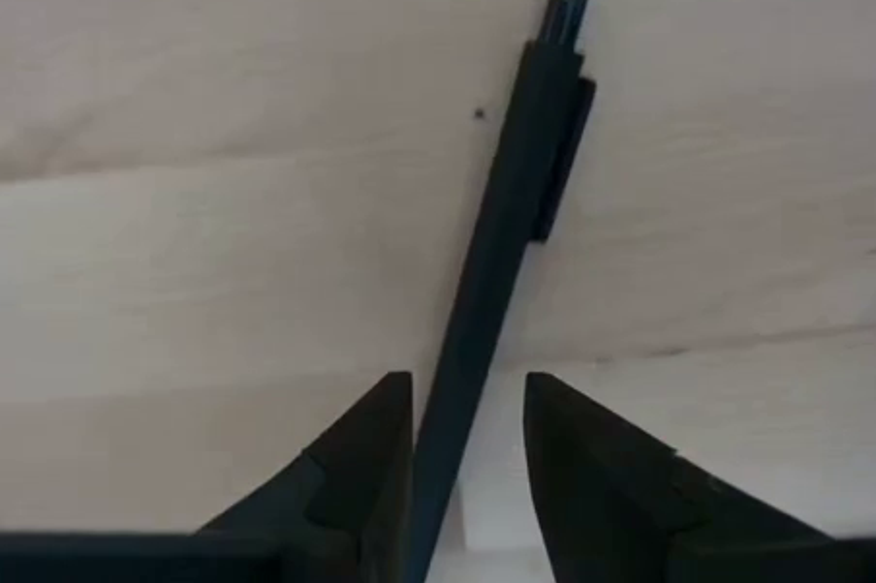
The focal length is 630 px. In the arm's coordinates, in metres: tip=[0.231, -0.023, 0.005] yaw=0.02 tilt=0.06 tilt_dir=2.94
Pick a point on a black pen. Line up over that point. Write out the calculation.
Black pen: at (499, 231)
Where the gripper would land: (478, 362)
Error right in the image ≈ 0.003 m
Error up in the image ≈ 0.026 m
Image right, in the arm's axes = (cos(yaw), sin(yaw)) = (cos(0.02), sin(0.02)) = (1.000, 0.020)
Image up, in the arm's axes = (-sin(yaw), cos(yaw)) = (-0.020, 1.000)
Move = error right × image right + error up × image up = 0.003 × (1.000, 0.020) + 0.026 × (-0.020, 1.000) = (0.002, 0.026) m
Goal = tip + move = (0.231, -0.023) + (0.002, 0.026) = (0.233, 0.003) m
Length of the move = √(0.002² + 0.026²) = 0.026 m
Lined up before moving (within 0.02 m)? 0.026 ≥ 0.02, so no
